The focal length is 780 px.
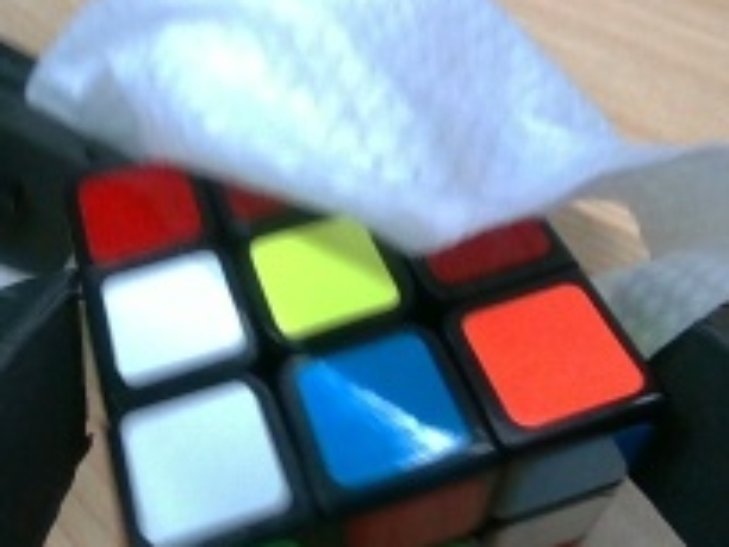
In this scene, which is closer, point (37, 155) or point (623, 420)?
point (623, 420)

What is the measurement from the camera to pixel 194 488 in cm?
6.5

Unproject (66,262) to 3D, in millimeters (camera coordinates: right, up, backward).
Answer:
(-39, 1, -97)

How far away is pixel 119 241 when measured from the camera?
3.17 inches

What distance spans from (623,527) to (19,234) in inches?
4.07

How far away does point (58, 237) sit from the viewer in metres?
0.097

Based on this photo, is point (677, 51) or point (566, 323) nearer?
point (566, 323)

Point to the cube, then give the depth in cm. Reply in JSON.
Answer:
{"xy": [344, 398], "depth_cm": 7.1}

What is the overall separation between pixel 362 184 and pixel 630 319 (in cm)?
3.3

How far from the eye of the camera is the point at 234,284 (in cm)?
7.8

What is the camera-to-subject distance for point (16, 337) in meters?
0.070

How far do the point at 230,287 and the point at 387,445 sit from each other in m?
0.022

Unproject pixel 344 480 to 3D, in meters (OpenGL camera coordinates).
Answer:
(-0.002, -0.018, -0.066)

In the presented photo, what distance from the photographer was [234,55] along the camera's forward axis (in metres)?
0.097

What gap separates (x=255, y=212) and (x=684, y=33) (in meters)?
0.166

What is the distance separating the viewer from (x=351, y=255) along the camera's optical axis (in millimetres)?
81

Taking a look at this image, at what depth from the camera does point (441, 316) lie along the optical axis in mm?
78

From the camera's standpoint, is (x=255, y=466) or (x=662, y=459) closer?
(x=255, y=466)
